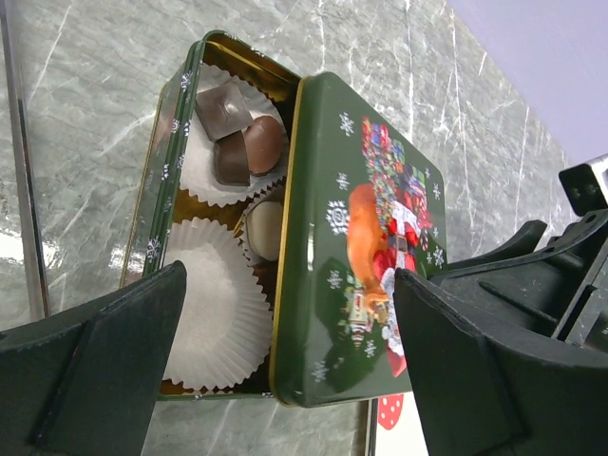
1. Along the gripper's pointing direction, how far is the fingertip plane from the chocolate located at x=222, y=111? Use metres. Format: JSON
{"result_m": 0.099}
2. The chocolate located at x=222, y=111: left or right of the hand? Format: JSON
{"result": "left"}
